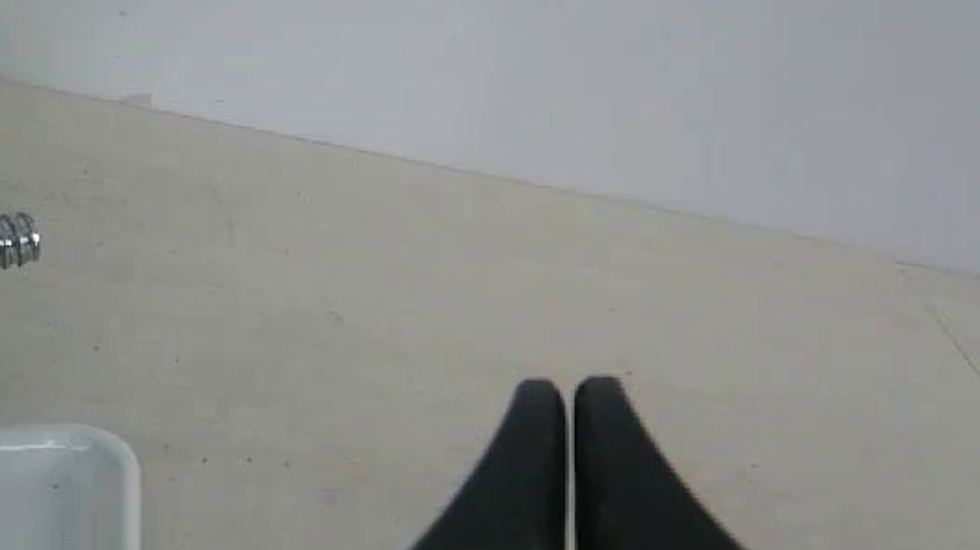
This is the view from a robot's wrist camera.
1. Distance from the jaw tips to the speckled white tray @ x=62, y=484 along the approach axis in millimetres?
194 mm
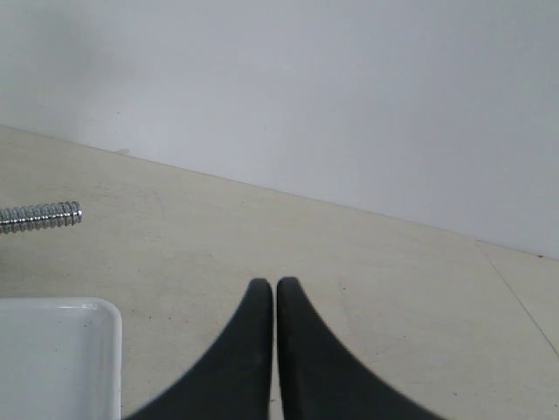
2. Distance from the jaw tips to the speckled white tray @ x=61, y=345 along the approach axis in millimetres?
181 mm
